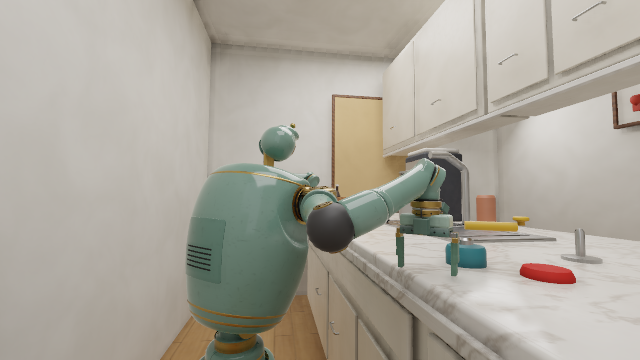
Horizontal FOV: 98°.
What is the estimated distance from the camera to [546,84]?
127.8cm

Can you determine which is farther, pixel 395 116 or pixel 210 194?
pixel 395 116

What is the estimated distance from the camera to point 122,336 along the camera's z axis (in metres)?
1.426

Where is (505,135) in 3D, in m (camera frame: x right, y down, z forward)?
(2.338, -0.561, 3.518)

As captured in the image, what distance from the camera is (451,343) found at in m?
0.471

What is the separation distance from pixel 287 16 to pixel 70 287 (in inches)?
104.56

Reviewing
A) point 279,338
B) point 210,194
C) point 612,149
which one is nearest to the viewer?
point 210,194

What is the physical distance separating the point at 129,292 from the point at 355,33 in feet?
9.740

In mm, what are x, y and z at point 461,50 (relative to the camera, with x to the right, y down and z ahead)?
(938, -859, 1851)

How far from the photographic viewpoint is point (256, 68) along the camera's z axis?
3.231 meters

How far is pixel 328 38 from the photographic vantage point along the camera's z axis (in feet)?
10.074

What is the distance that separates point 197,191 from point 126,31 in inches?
62.20

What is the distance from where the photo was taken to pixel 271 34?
3.002 m

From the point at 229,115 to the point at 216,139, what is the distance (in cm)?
30.9

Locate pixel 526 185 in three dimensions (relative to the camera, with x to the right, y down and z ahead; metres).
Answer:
(2.374, 0.063, 3.209)

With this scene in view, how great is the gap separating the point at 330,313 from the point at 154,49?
76.99 inches

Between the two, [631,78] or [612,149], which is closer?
[631,78]

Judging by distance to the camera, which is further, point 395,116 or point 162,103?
point 395,116

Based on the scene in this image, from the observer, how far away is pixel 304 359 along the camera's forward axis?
190.8 centimetres

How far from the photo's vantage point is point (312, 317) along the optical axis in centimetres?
257.3

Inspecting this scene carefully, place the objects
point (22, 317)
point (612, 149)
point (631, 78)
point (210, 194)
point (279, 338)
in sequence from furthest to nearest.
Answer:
point (612, 149) → point (279, 338) → point (631, 78) → point (22, 317) → point (210, 194)

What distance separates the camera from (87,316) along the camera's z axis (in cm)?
115.8

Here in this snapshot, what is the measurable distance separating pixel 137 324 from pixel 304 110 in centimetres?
251.3
